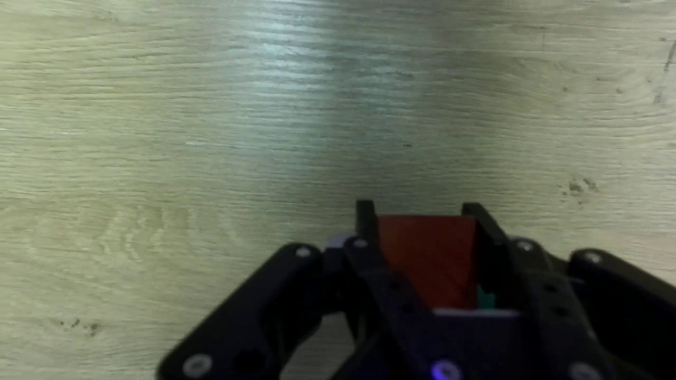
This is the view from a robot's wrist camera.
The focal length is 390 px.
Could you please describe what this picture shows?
A black mechanical gripper holds a red block-like object above a light surface with a wood-grain pattern.
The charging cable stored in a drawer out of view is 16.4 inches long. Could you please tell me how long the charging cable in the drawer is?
The charging cable is 16.4 inches long.
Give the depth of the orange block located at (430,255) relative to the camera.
roughly 15 centimetres
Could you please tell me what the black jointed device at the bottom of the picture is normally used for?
It is normally used for grasping and holding objects.
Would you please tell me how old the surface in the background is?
I'm sorry, but I can't tell its age from the photo.
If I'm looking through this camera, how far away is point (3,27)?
roughly 22 centimetres
